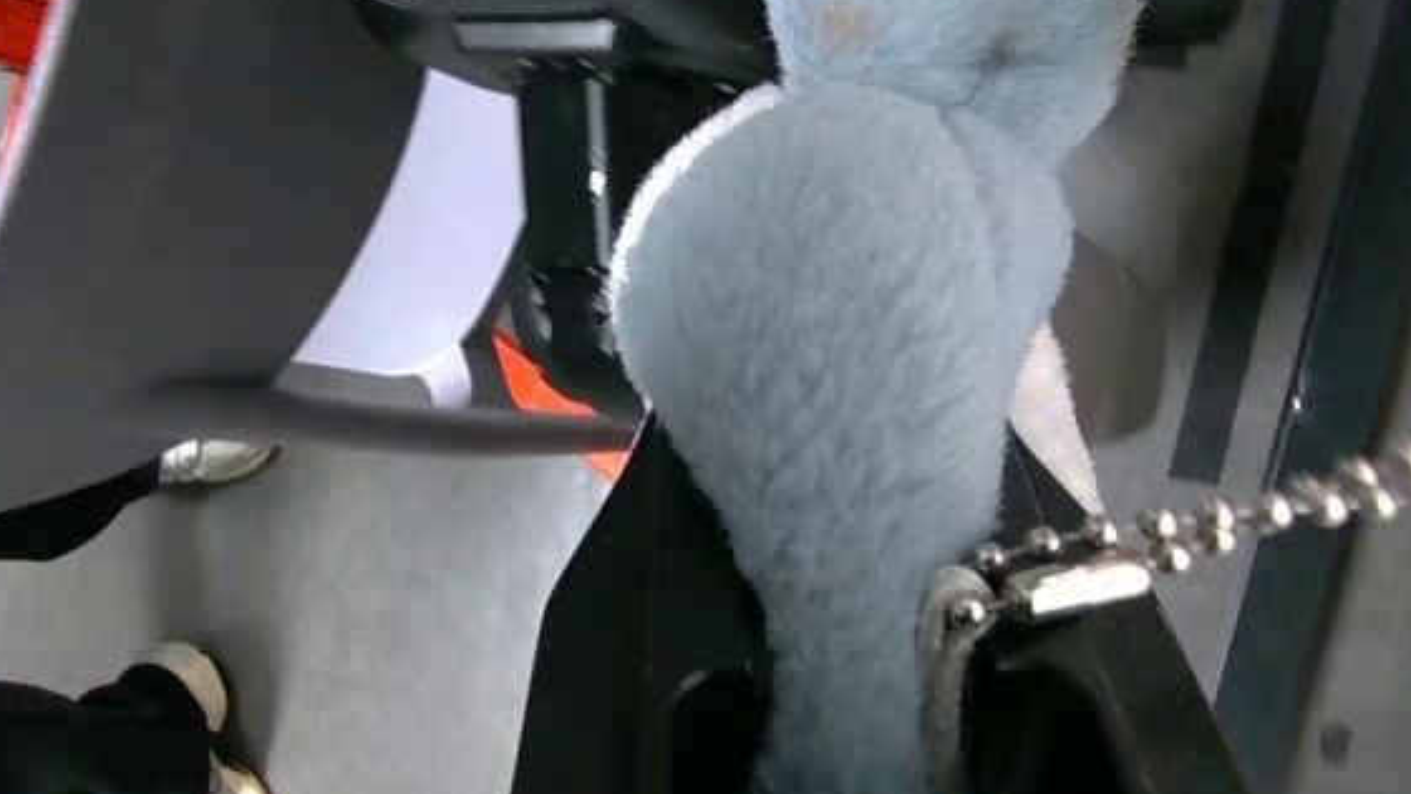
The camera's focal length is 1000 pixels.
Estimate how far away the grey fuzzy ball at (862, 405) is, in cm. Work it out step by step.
Actual size ≈ 2.8 cm
Edge pixels: (622, 356), (1004, 435)
Size in pixels = √((1004 − 622)² + (435 − 356)²) = 390 px
Distance = focal length × actual size ÷ size in pixels = 1000 × 2.8 ÷ 390 = 7.2 cm
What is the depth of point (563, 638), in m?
0.065
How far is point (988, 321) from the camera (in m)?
0.069
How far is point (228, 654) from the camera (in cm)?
109.0
